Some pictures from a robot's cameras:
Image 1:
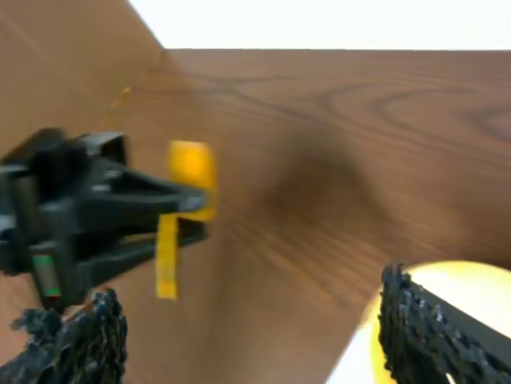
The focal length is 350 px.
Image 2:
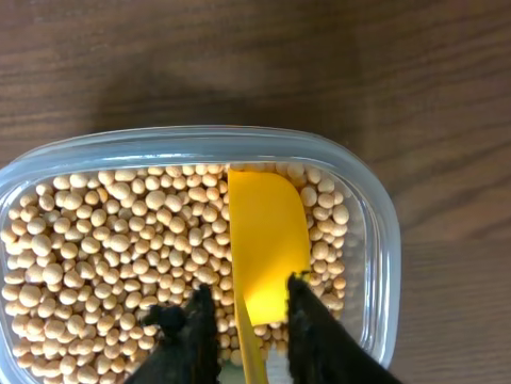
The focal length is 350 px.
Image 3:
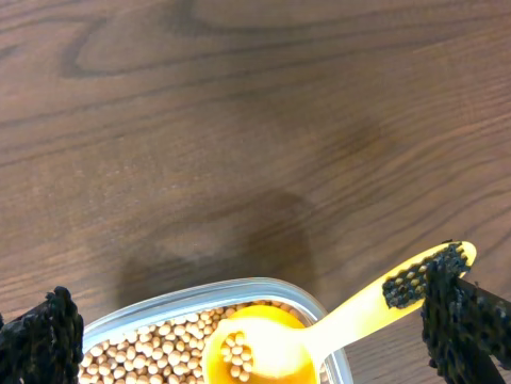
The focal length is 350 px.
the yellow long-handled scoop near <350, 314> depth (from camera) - 0.173 m
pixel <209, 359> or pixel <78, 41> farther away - pixel <78, 41>
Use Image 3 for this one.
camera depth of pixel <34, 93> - 0.259 m
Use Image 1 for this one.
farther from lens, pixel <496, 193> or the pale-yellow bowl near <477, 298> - pixel <496, 193>
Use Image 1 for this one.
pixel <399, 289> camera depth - 0.084 m
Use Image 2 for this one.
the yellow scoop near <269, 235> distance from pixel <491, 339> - 0.180 m
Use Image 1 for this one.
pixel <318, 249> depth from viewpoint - 0.376 m
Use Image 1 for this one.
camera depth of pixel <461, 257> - 0.312 m
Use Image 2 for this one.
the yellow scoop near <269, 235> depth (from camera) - 0.131 m
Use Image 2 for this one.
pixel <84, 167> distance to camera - 0.121 m
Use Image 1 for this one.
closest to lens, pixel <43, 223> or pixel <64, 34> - pixel <43, 223>
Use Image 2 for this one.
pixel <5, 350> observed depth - 0.133 m
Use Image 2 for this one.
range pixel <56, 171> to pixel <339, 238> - 0.113 m
